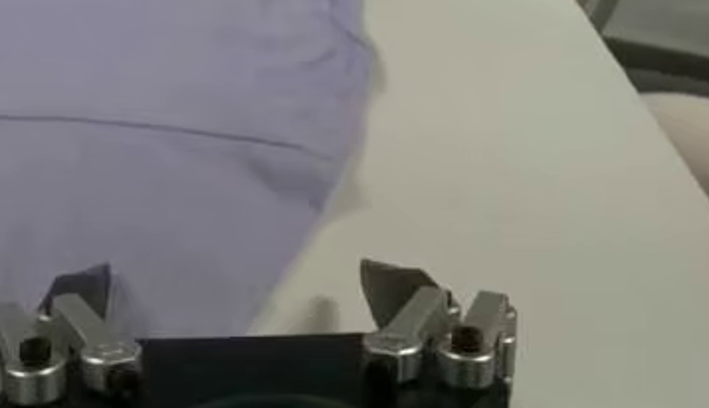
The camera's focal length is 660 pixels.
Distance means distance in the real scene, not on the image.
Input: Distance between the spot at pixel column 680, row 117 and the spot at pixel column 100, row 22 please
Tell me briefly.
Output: Roughly 61.8 cm.
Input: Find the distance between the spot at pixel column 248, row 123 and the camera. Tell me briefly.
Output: It's about 31.8 cm away.
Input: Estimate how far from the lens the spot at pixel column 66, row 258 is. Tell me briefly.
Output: I'd estimate 23.1 cm.
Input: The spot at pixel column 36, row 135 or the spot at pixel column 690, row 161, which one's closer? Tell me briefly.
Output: Going with the spot at pixel column 36, row 135.
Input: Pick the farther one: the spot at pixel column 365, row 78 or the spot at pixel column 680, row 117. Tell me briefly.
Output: The spot at pixel column 680, row 117 is further away.
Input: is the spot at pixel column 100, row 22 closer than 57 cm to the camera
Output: Yep
